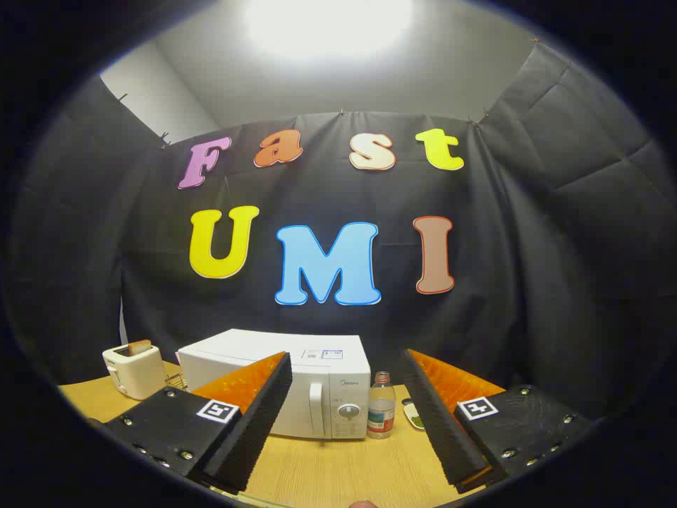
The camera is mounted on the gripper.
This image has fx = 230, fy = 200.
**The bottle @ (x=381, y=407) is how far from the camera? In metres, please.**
0.344 m.

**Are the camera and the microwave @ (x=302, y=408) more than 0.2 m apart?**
Yes.

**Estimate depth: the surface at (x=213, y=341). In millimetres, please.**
That's 458 mm.

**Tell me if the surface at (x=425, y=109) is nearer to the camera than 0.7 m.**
No.

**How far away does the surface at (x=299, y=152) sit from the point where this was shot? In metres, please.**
Looks like 0.867 m.

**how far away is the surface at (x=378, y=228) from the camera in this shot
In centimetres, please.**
The surface at (x=378, y=228) sits about 76.2 cm away.

